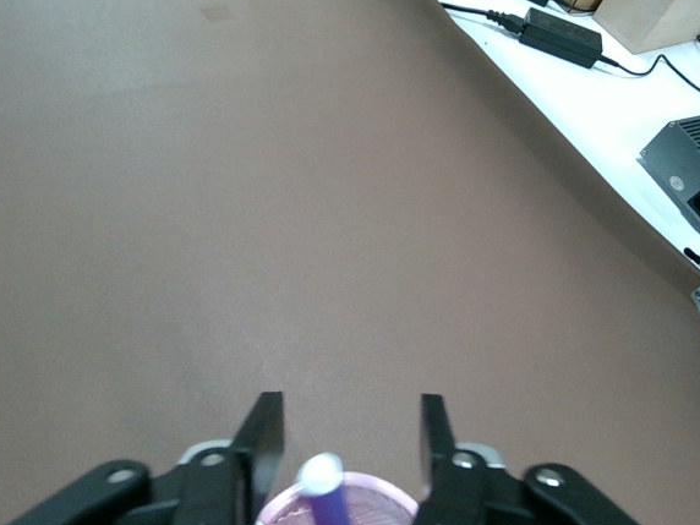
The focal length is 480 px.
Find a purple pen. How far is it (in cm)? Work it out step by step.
Location: (326, 495)
Opposite edges: (302, 495), (343, 489)
Apparent span = √((343 - 302)² + (495 - 489)²) = 41 px
Actual span ≈ 1.3 cm
Distance from the camera = focal length × actual span / apparent span = 480 × 1.3 / 41 = 15.2 cm
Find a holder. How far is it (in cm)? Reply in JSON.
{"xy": [394, 509], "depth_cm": 22.1}
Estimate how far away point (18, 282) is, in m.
0.29
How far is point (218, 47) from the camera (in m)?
0.45
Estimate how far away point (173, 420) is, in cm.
26.6
